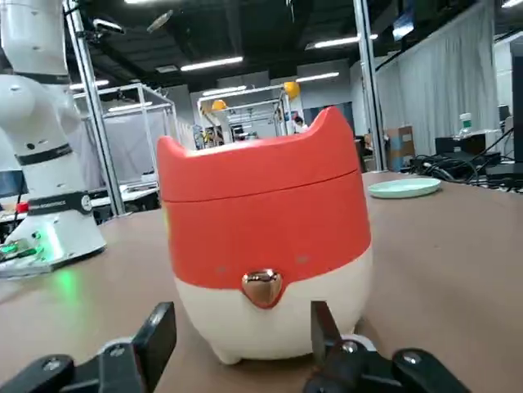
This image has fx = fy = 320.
Quick sanity check: is the clasp closer than 8.7 cm to the end effector tips?
=> Yes.
